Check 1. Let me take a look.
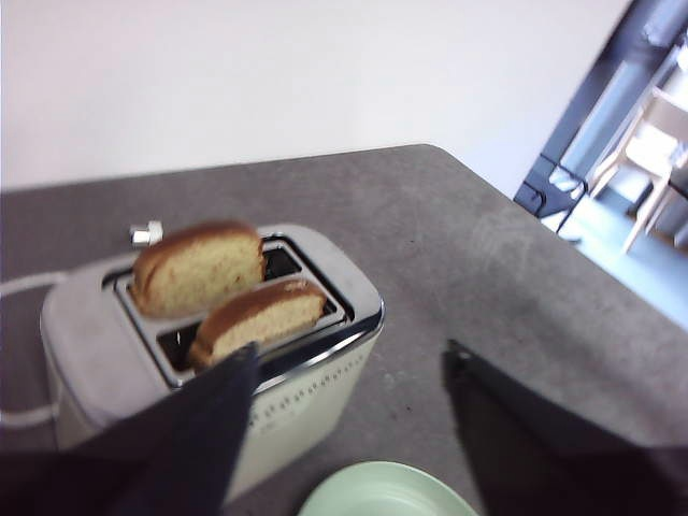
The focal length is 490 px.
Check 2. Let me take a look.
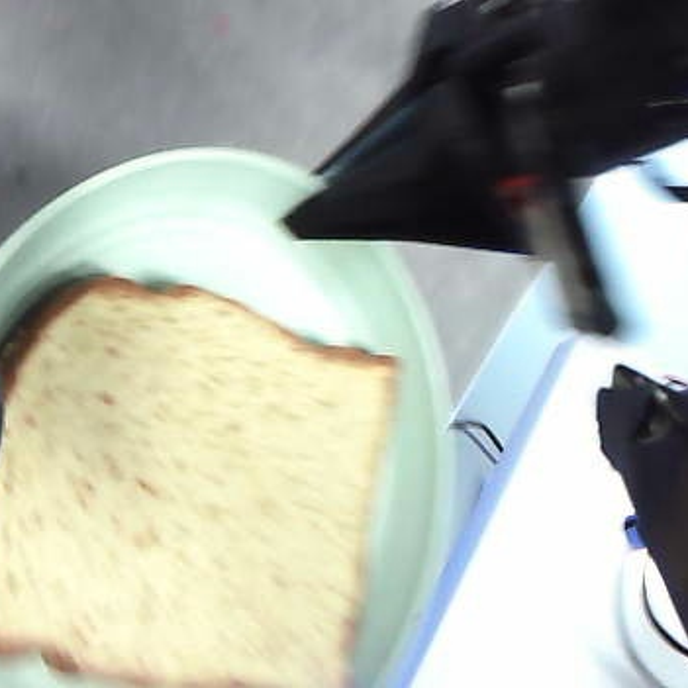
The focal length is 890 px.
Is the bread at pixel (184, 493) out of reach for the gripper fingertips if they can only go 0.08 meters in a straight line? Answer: yep
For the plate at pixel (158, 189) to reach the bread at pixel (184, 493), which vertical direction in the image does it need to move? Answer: down
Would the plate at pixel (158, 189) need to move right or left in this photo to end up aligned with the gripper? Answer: right
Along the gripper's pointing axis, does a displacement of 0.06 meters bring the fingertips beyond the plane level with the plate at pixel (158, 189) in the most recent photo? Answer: nope
